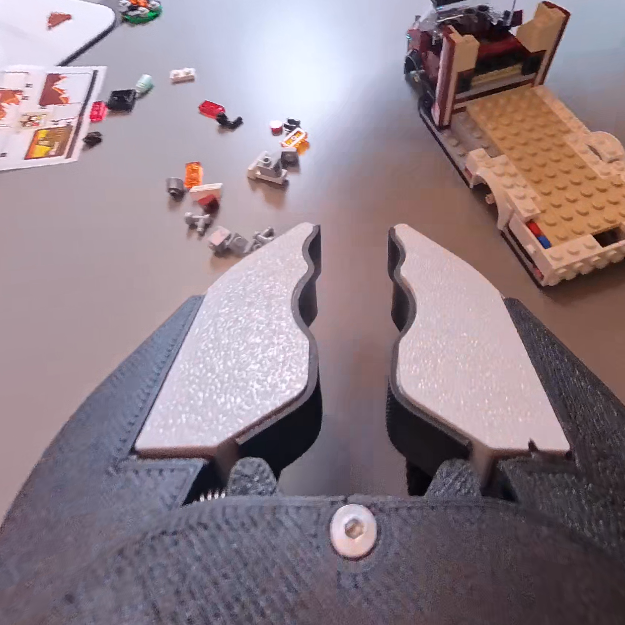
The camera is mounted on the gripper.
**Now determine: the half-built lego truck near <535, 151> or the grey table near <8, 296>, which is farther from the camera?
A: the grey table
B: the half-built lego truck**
A

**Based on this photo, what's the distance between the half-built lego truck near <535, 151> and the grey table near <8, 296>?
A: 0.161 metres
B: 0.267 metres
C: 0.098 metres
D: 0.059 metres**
B

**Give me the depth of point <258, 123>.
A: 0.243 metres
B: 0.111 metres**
A

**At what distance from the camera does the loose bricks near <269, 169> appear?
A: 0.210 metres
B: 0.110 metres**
A

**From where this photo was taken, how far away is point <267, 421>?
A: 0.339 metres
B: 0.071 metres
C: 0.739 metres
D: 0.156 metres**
B

